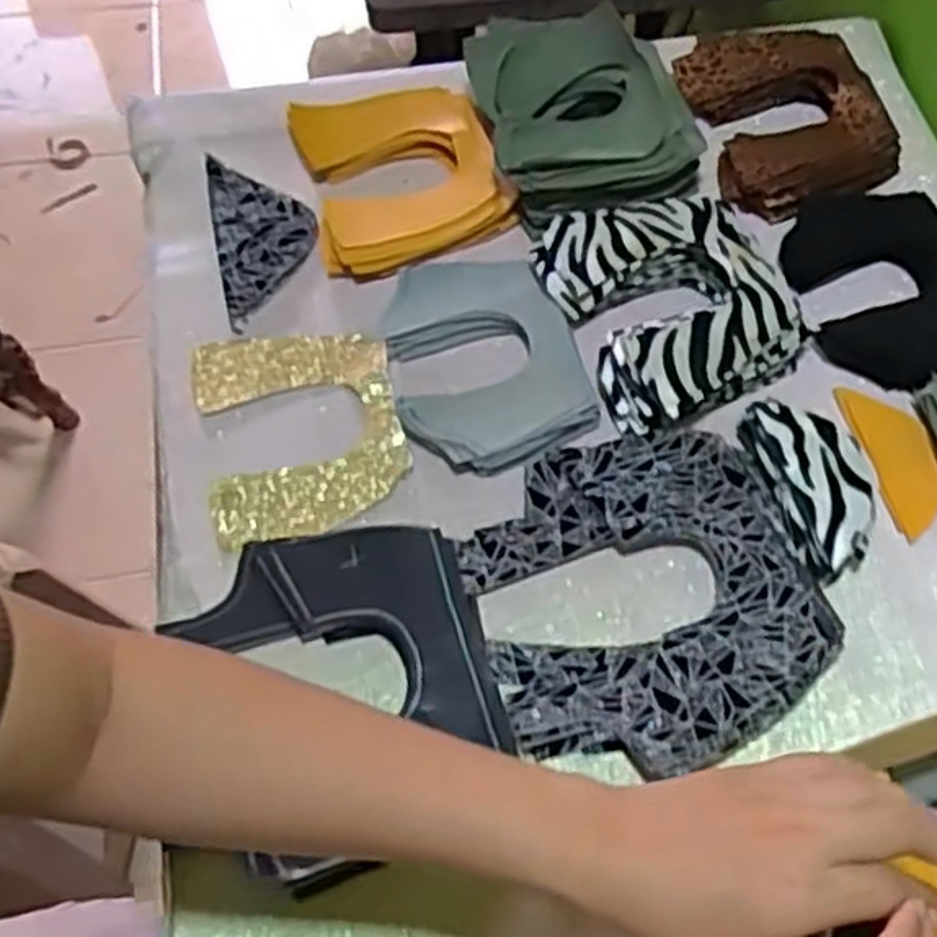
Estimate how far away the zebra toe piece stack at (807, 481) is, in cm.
63.5
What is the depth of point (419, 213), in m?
0.738
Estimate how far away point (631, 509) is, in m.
0.578
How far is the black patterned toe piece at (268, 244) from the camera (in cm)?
73.2
